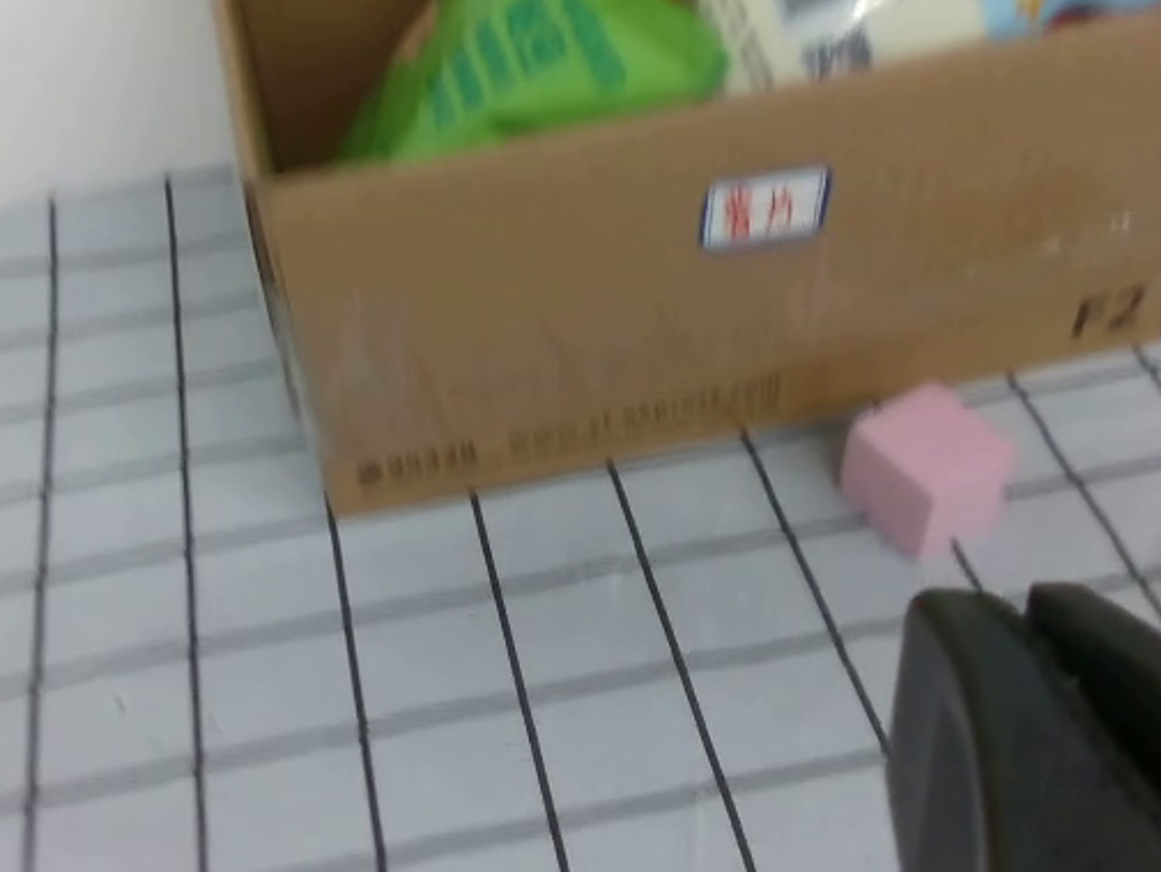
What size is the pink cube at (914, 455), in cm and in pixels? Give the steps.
Physical size ~ 5.2 cm
Opposite edges: (871, 413), (987, 528)
Size in the image = sqrt((987 - 871)**2 + (528 - 413)**2) = 163 px
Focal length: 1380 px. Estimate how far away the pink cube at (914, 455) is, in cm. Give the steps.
Depth = focal length * physical size / size in the image = 1380 * 5.2 / 163 = 44.0 cm
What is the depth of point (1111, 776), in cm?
8.2
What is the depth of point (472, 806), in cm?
39.0
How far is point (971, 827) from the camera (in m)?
0.091
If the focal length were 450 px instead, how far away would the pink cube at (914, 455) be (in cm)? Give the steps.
Depth = focal length * physical size / size in the image = 450 * 5.2 / 163 = 14.4 cm
